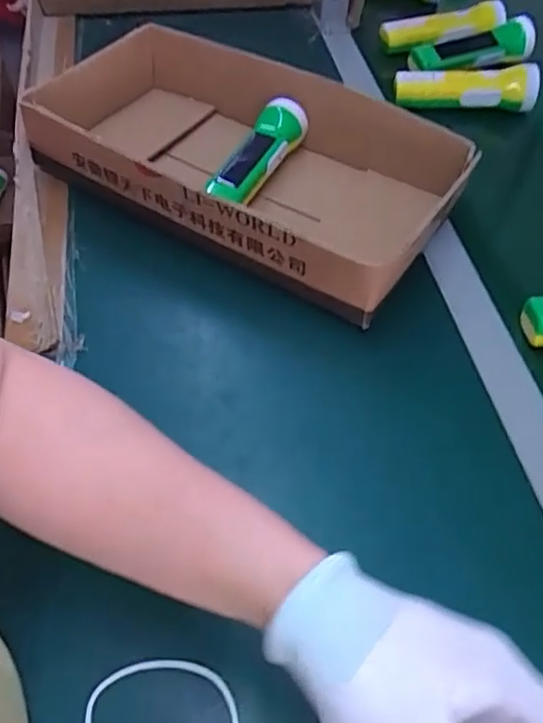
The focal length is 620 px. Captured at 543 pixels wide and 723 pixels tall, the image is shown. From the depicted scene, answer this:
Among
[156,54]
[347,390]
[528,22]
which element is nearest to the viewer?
[347,390]

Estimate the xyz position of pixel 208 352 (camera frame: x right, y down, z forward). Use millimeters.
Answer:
(-54, -9, 526)

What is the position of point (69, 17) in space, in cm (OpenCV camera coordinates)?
(-29.8, -50.6, 87.0)

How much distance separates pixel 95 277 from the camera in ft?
1.888

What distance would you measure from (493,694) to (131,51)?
2.222 ft

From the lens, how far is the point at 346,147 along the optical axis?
663 mm

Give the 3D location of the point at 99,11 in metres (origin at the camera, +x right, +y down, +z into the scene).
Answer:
(-0.251, -0.511, 0.865)

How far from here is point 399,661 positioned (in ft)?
0.796

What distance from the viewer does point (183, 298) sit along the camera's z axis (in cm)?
55.2

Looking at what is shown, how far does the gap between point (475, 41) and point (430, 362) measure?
21.73 inches

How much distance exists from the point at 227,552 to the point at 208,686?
15.0cm

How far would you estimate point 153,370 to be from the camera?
517mm

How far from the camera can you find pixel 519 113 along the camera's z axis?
2.614 ft

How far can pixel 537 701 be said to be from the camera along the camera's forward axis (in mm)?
244

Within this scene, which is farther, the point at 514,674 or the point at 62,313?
the point at 62,313

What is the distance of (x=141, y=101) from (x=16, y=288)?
0.327 meters

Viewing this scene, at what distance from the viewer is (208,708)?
0.377 m

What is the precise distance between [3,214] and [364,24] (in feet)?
2.492

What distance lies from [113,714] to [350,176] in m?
0.542

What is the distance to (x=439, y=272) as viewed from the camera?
58.0 cm

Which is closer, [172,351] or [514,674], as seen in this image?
[514,674]

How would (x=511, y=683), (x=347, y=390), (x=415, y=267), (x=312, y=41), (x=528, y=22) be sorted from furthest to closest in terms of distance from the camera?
(x=312, y=41) > (x=528, y=22) > (x=415, y=267) > (x=347, y=390) > (x=511, y=683)

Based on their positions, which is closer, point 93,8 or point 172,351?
point 172,351
